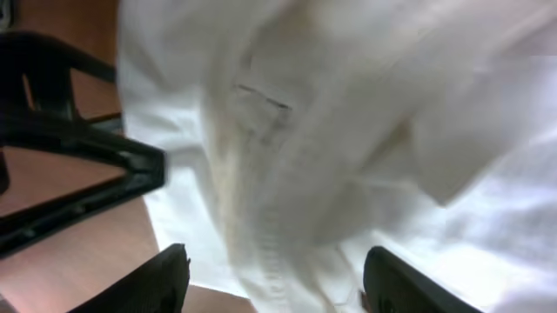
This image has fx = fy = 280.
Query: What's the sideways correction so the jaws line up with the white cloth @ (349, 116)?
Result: Right: 33 mm.
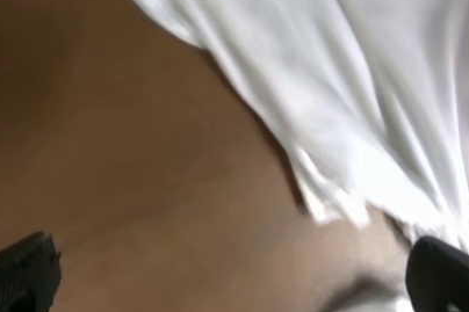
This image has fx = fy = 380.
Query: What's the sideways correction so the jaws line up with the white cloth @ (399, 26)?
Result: Right: 125 mm.
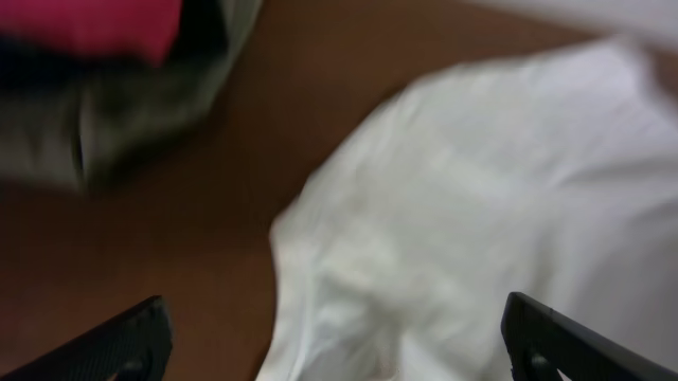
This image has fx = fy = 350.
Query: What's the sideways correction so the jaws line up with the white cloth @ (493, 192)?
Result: Right: 106 mm.
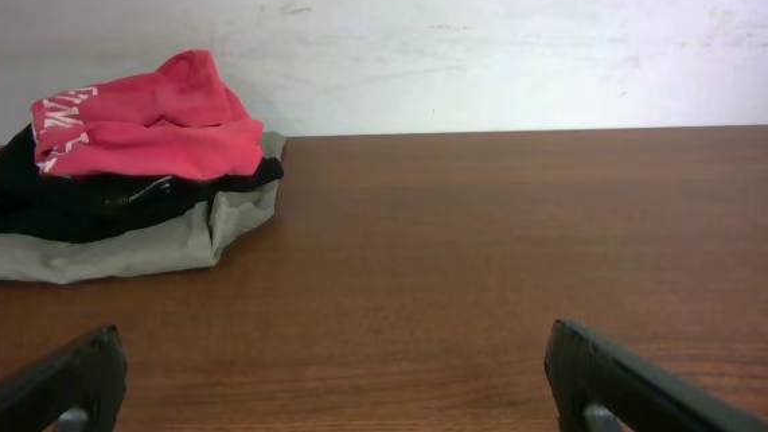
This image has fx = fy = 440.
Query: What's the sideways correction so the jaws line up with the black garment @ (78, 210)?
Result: Left: 230 mm.
